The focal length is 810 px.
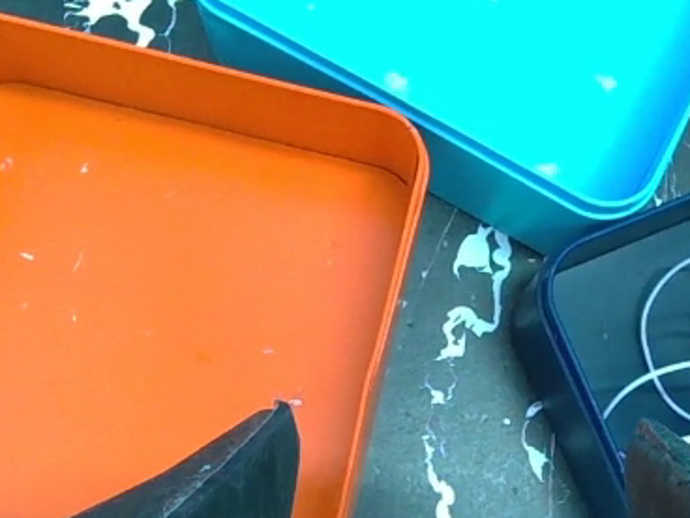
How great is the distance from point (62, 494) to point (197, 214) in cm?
11.4

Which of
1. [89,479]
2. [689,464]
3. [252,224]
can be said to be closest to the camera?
[689,464]

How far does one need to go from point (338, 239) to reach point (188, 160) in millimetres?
67

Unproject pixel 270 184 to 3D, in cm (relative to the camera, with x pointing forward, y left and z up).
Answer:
(33.1, 2.8, 2.8)

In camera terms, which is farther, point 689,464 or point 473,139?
point 473,139

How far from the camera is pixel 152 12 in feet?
1.174

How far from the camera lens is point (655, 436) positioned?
0.407ft

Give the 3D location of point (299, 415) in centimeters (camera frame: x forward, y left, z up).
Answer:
(30.5, 1.6, -5.9)

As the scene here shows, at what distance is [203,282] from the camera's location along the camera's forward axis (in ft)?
1.053

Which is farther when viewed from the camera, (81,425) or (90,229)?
(90,229)

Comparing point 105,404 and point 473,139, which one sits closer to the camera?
point 473,139

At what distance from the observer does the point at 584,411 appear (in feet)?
0.838

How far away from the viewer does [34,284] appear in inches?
12.72

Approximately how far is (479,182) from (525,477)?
0.112 metres

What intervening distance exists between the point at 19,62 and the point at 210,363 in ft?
0.426

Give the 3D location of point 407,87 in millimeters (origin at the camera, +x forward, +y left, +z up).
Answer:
(344, -27, 71)

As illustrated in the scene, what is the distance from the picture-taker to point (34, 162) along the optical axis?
1.106ft

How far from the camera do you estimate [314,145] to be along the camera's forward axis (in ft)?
1.069

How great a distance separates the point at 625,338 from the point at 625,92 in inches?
4.23

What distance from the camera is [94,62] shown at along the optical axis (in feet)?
1.005

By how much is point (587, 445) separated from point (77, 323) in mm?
192

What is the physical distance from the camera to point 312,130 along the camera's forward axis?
1.026 ft

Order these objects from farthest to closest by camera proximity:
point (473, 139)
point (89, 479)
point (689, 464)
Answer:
1. point (89, 479)
2. point (473, 139)
3. point (689, 464)
